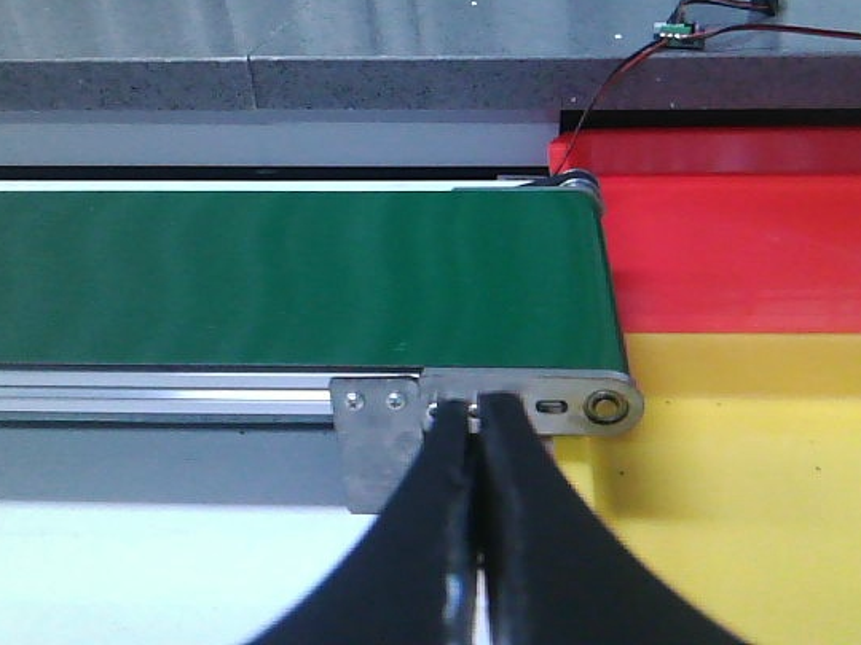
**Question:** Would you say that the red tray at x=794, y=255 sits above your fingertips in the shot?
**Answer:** Yes.

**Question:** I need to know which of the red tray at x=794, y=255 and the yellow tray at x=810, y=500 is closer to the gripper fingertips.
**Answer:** Looks like the yellow tray.

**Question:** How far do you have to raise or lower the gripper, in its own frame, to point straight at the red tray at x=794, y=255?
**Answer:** It's 9.9 cm down.

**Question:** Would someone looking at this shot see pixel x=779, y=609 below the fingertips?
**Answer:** Yes.

